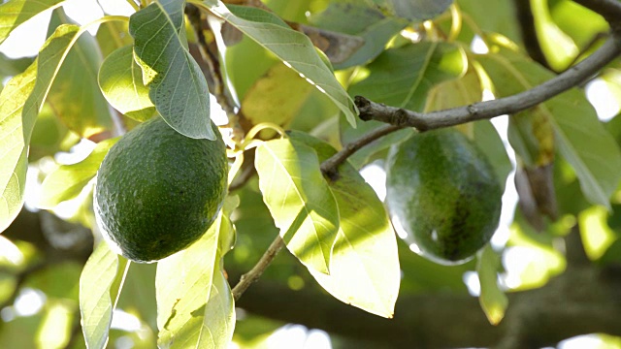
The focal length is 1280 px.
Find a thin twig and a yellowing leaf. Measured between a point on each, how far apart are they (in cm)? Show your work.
Thin twig: pixel (353, 148), depth ≈ 82.6 cm
Yellowing leaf: pixel (299, 201), depth ≈ 79.8 cm
Offset in the image plane ≈ 4.8 cm
Depth offset = 82.6 − 79.8 = 2.8 cm
Distance = √(offset in the image plane² + depth offset²) = √(4.8² + 2.8²) = 5.6 cm
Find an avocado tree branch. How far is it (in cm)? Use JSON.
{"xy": [258, 268], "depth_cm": 81.7}
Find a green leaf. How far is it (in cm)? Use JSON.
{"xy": [360, 242], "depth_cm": 84.3}
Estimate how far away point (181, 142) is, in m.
0.766
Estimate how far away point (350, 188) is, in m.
0.840
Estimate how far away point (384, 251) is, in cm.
83.9
